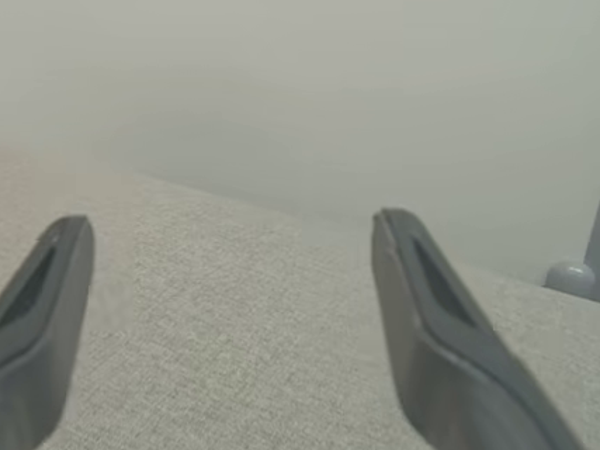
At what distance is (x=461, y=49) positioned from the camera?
0.599 meters

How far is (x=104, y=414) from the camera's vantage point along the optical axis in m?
0.241

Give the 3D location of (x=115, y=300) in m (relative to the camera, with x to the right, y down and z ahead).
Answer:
(-0.082, 0.033, 0.304)

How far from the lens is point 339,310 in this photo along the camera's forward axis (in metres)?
0.316

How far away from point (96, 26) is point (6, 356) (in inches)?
28.89

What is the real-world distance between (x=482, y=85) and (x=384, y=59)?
8.8cm

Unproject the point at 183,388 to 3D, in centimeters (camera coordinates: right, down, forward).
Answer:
(-4.3, 5.9, 25.5)

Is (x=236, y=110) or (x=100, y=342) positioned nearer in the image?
(x=100, y=342)

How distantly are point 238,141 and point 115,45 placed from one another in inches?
6.99

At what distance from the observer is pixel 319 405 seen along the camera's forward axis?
256 millimetres

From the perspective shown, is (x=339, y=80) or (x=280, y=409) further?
(x=339, y=80)

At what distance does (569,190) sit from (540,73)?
10.4cm

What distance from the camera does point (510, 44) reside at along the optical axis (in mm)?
582

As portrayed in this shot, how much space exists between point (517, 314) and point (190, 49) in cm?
48.3

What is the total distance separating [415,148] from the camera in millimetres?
654

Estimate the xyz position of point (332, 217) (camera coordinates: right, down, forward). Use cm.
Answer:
(3.2, -0.9, 72.0)

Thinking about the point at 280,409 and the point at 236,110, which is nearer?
the point at 280,409

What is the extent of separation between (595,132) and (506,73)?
3.33 inches

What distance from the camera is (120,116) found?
2.567ft

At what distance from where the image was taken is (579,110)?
1.916 ft

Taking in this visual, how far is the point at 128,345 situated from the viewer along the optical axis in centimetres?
27.5
